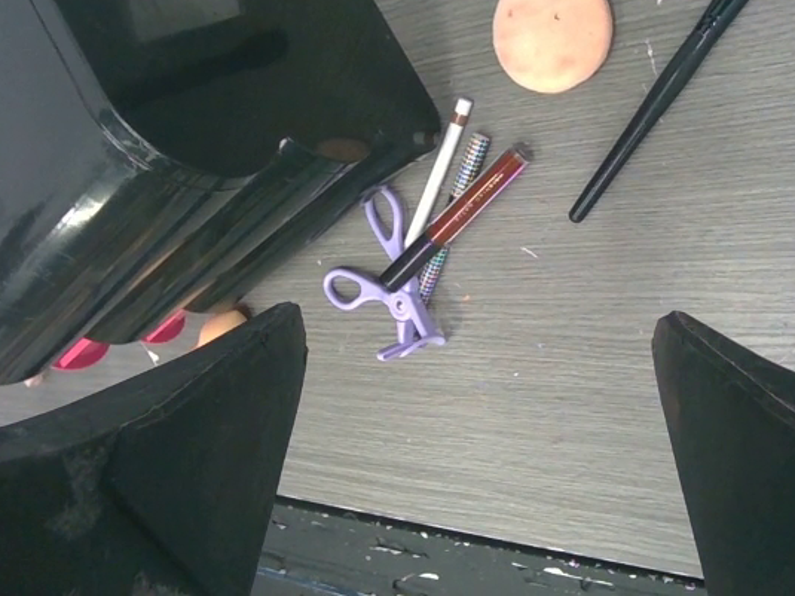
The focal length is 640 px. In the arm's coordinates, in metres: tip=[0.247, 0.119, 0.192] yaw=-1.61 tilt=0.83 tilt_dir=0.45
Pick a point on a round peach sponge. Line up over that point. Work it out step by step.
Round peach sponge: at (550, 28)
Where the gripper would land: (655, 229)
Error right in the image ~ -0.049 m
Error up in the image ~ 0.094 m
Image right, in the arm's axes = (cos(yaw), sin(yaw)) = (cos(-1.61), sin(-1.61)) = (-0.039, -0.999)
Image up, in the arm's axes = (-sin(yaw), cos(yaw)) = (0.999, -0.039)
Move = error right * image right + error up * image up = -0.049 * (-0.039, -0.999) + 0.094 * (0.999, -0.039) = (0.096, 0.045) m
Goal = tip + move = (0.247, 0.119) + (0.096, 0.045) = (0.343, 0.164) m
Length of the move = sqrt(0.096**2 + 0.045**2) = 0.106 m
Lined up to begin with (within 0.02 m)? 0.106 >= 0.02, so no
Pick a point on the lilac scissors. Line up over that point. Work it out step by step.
Lilac scissors: at (400, 314)
Where the gripper would land: (655, 229)
Error right in the image ~ -0.136 m
Error up in the image ~ -0.054 m
Image right, in the arm's axes = (cos(yaw), sin(yaw)) = (cos(-1.61), sin(-1.61)) = (-0.039, -0.999)
Image up, in the arm's axes = (-sin(yaw), cos(yaw)) = (0.999, -0.039)
Move = error right * image right + error up * image up = -0.136 * (-0.039, -0.999) + (-0.054) * (0.999, -0.039) = (-0.049, 0.138) m
Goal = tip + move = (0.247, 0.119) + (-0.049, 0.138) = (0.198, 0.257) m
Length of the move = sqrt((-0.049)**2 + 0.138**2) = 0.146 m
Lined up to begin with (within 0.02 m)? 0.146 >= 0.02, so no
